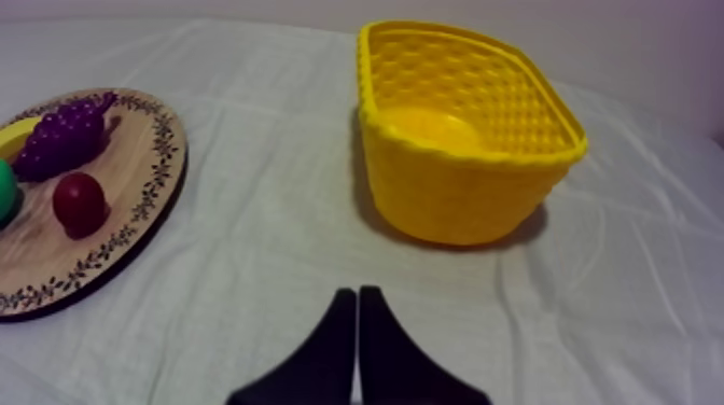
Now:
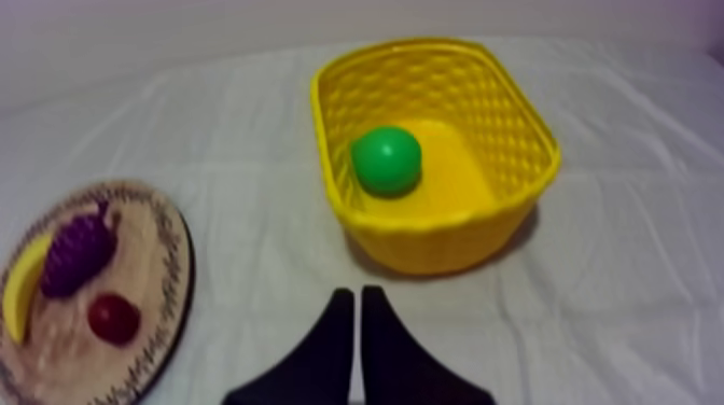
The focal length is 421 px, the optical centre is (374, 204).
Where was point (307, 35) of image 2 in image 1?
[348, 22]
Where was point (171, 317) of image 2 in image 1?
[145, 218]
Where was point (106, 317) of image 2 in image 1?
[74, 195]
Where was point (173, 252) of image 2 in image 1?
[166, 160]
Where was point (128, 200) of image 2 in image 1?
[133, 108]
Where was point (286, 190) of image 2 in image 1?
[298, 138]
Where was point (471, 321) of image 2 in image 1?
[468, 298]
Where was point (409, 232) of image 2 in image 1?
[440, 161]
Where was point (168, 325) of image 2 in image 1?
[138, 226]
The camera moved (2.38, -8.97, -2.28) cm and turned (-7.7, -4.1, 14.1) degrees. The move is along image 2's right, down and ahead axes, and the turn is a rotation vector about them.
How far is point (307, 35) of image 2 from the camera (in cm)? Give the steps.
Same point in image 1: (348, 22)
Lens distortion: too large to triangulate
Depth by eye ≈ 57.9 cm
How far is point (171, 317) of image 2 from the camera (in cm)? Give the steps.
Same point in image 1: (145, 218)
Lens distortion: too large to triangulate
Depth by eye ≈ 33.8 cm
